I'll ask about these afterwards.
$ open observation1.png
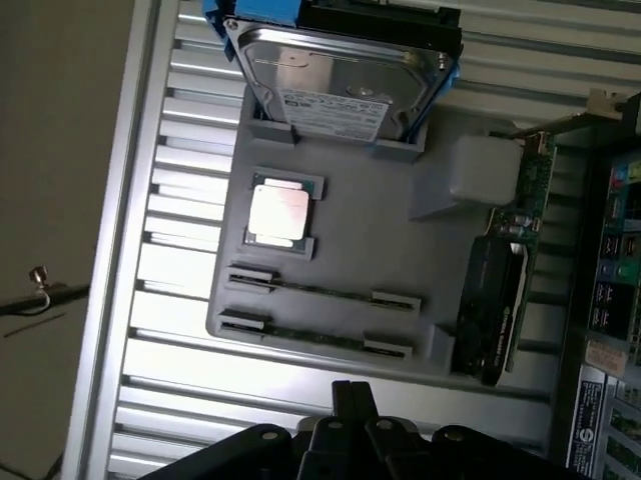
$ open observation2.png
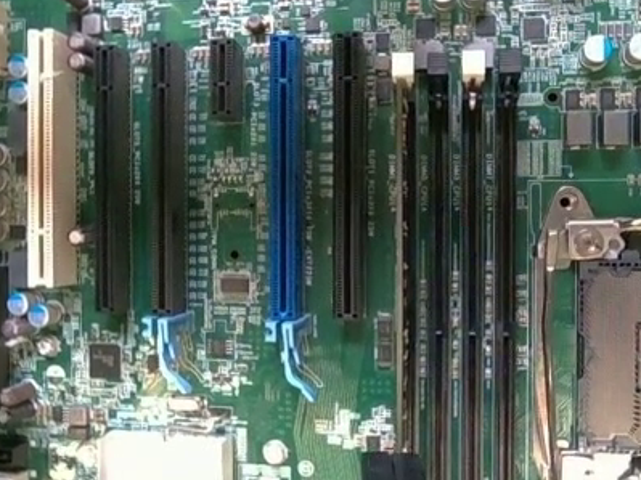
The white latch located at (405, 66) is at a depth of 18.4 cm.
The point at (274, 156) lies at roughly 20.3 cm from the camera.
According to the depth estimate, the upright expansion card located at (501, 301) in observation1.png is 23.5 cm from the camera.
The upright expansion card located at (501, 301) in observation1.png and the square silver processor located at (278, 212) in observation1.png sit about 16.3 cm from each other.
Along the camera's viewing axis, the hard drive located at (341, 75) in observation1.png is 18.9 cm out.
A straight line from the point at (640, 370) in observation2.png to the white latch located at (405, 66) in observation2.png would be 11.6 cm long.
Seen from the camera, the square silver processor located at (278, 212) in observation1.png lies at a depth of 29.7 cm.
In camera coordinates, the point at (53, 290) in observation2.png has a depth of 22.6 cm.
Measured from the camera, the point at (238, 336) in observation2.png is 21.5 cm away.
